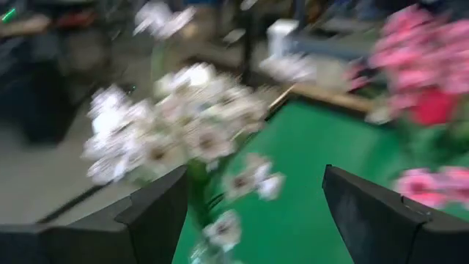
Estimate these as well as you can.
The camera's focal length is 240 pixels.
- Report the horizontal and vertical correction that brings the gripper in line with the flower at <418, 184>.
- Right: 6.4 in; down: 2.6 in.
- I need the approach-axis distance from the fingertips to the flower at <418, 184>.
- 3.9 in.
